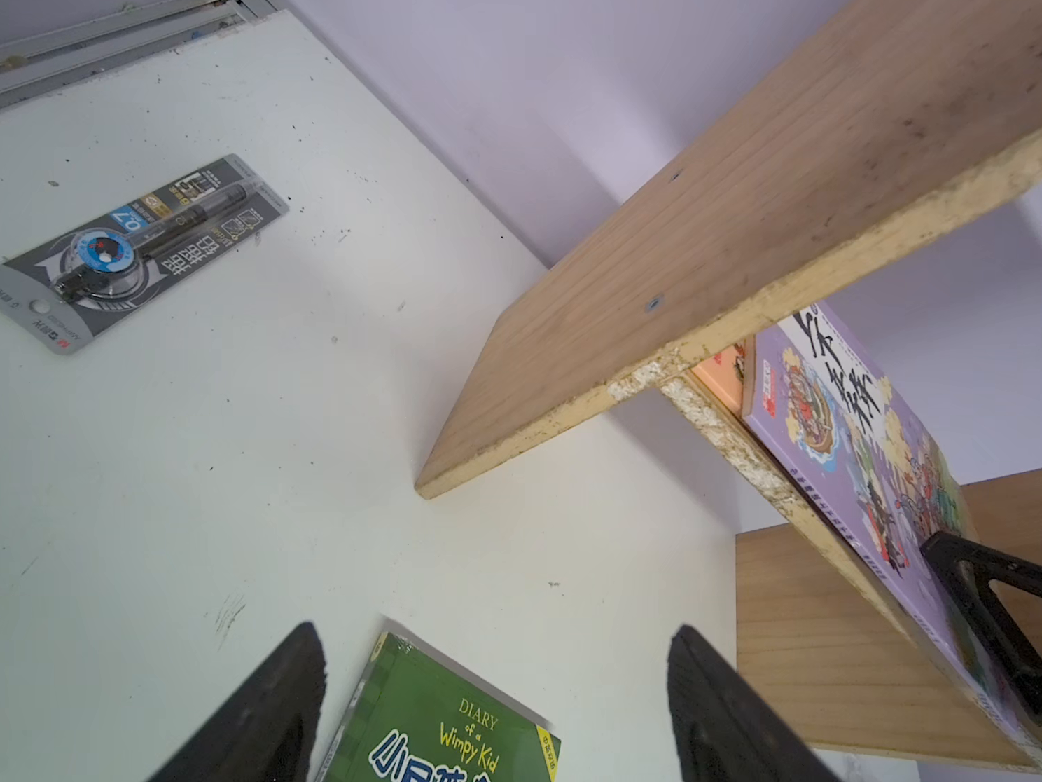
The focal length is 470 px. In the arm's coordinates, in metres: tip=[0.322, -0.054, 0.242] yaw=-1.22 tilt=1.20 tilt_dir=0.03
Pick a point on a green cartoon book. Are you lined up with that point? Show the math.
Green cartoon book: at (425, 731)
Going straight down, the gripper lands at: (219, 698)
Gap right in the image ≈ 0.113 m
Gap up in the image ≈ -0.012 m
Image right, in the arm's axes = (cos(yaw), sin(yaw)) = (cos(-1.22), sin(-1.22)) = (0.344, -0.939)
Image up, in the arm's axes = (-sin(yaw), cos(yaw)) = (0.939, 0.344)
Move = gap right × image right + gap up × image up = 0.113 × (0.344, -0.939) + (-0.012) × (0.939, 0.344) = (0.028, -0.110) m
Goal = tip + move = (0.322, -0.054) + (0.028, -0.110) = (0.350, -0.164) m
Distance to move = √(0.028² + (-0.110)²) = 0.114 m
Lined up (within 0.02 m)? 0.114 ≥ 0.02, so no
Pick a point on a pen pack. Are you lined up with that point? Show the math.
Pen pack: at (75, 285)
Going straight down, the gripper lands at: (219, 698)
Gap right in the image ≈ -0.134 m
Gap up in the image ≈ 0.180 m
Image right, in the arm's axes = (cos(yaw), sin(yaw)) = (cos(-1.22), sin(-1.22)) = (0.344, -0.939)
Image up, in the arm's axes = (-sin(yaw), cos(yaw)) = (0.939, 0.344)
Move = gap right × image right + gap up × image up = -0.134 × (0.344, -0.939) + 0.180 × (0.939, 0.344) = (0.123, 0.188) m
Goal = tip + move = (0.322, -0.054) + (0.123, 0.188) = (0.445, 0.134) m
Distance to move = √(0.123² + 0.188²) = 0.225 m
Lined up (within 0.02 m)? 0.225 ≥ 0.02, so no
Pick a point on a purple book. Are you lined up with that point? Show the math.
Purple book: at (826, 413)
Going straight down, the gripper lands at: (219, 698)
Gap right in the image ≈ 0.206 m
Gap up in the image ≈ 0.116 m
Image right, in the arm's axes = (cos(yaw), sin(yaw)) = (cos(-1.22), sin(-1.22)) = (0.344, -0.939)
Image up, in the arm's axes = (-sin(yaw), cos(yaw)) = (0.939, 0.344)
Move = gap right × image right + gap up × image up = 0.206 × (0.344, -0.939) + 0.116 × (0.939, 0.344) = (0.180, -0.154) m
Goal = tip + move = (0.322, -0.054) + (0.180, -0.154) = (0.502, -0.208) m
Distance to move = √(0.180² + (-0.154)²) = 0.237 m
Lined up (within 0.02 m)? 0.237 ≥ 0.02, so no
